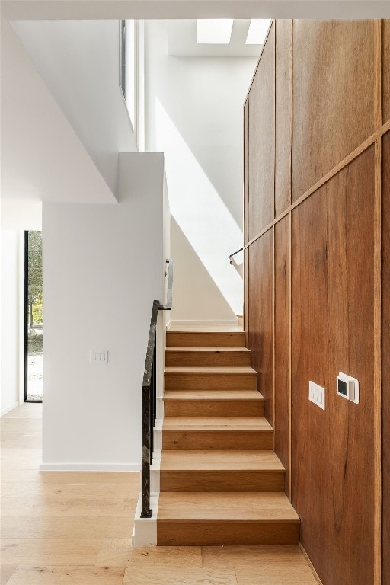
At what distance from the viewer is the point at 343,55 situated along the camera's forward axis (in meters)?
1.84

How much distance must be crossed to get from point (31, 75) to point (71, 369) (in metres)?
2.64

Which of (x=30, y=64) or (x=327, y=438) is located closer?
(x=30, y=64)

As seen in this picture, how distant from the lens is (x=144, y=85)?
21.3ft

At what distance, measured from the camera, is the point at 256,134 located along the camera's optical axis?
4.02 m

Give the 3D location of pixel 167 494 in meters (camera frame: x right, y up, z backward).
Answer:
(-0.18, -1.30, -2.79)

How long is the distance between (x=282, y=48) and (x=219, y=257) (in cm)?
352

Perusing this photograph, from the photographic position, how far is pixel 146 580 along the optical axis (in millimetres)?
2199

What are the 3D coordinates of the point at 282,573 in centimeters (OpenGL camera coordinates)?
(45, -145, -224)

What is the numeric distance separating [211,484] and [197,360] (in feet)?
4.37

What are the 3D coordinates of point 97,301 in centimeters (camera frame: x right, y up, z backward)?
(-86, -8, -381)

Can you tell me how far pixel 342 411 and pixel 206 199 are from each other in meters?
4.93

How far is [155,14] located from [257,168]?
2.83 metres

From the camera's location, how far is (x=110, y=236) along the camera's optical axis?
12.5ft

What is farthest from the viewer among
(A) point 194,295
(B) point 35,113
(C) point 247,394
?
(A) point 194,295

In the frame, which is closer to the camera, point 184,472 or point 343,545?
point 343,545

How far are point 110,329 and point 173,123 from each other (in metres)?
3.92

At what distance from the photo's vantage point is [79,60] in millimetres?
2396

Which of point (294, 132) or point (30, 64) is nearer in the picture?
point (30, 64)

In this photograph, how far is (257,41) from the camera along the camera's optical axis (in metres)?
6.19

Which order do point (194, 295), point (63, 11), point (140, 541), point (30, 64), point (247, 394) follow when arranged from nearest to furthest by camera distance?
point (63, 11), point (30, 64), point (140, 541), point (247, 394), point (194, 295)

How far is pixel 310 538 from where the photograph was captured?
230cm

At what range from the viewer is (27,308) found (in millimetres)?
6426
